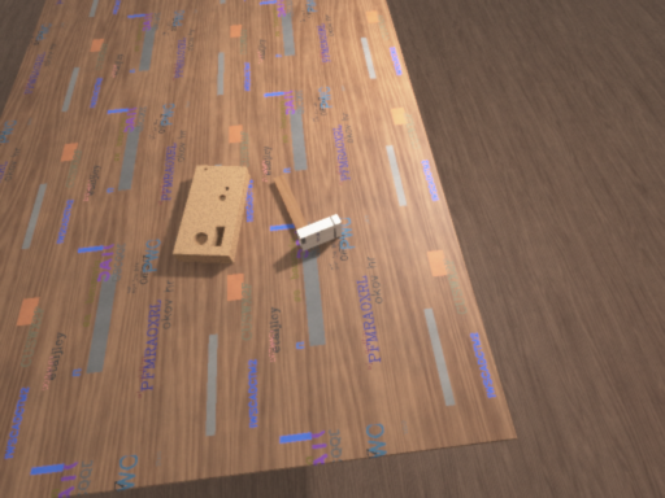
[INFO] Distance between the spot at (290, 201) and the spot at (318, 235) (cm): 10.7
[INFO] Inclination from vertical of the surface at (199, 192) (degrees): 90
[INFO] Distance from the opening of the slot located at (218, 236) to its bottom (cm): 3.1
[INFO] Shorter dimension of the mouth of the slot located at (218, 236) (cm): 1.7
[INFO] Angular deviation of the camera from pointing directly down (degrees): 27
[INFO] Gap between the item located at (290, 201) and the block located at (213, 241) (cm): 5.1
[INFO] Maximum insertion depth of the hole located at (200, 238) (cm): 1.3
